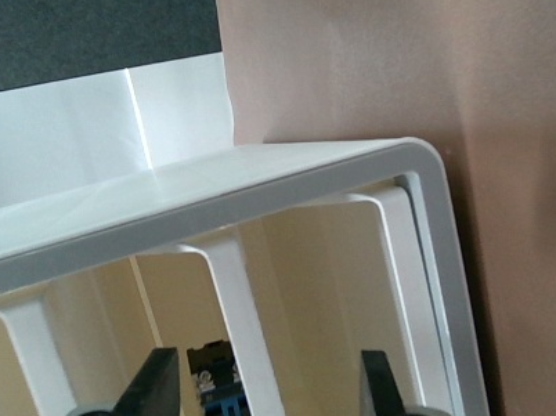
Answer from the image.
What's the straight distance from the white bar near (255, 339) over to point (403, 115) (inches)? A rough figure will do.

Best guess: 5 inches.

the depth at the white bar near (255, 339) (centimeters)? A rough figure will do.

The white bar near (255, 339) sits about 19 centimeters away.

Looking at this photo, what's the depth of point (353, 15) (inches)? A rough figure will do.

About 10 inches from the camera.

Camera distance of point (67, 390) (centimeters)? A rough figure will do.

It's roughly 18 centimeters from the lens.

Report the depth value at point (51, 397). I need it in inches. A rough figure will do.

Somewhere near 7 inches.

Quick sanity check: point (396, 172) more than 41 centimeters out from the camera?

no

